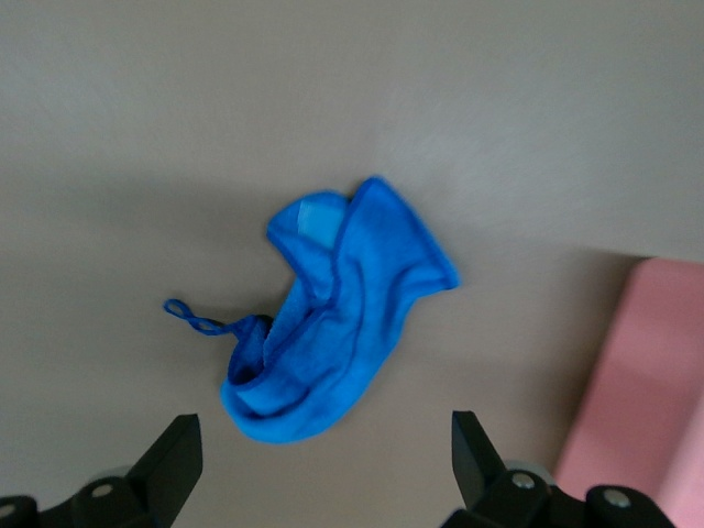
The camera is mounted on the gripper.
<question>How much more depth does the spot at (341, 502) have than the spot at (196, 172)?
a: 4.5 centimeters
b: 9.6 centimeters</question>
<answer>a</answer>
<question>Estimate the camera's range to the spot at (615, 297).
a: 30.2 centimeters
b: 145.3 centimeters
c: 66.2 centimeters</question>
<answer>a</answer>
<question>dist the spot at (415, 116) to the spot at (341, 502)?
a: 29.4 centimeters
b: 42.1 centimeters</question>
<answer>a</answer>
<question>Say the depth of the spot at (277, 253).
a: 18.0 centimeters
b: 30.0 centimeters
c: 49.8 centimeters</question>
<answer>b</answer>
